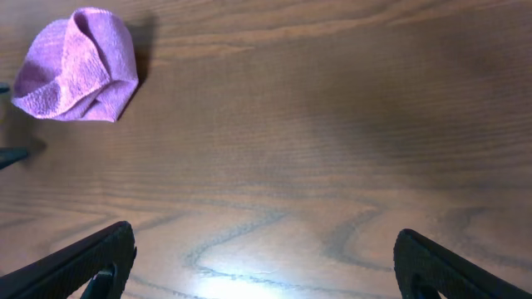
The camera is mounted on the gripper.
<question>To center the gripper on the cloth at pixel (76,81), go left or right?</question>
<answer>Left, that's it.</answer>
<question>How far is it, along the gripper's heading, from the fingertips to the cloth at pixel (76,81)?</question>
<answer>The cloth at pixel (76,81): 8.7 in.</answer>
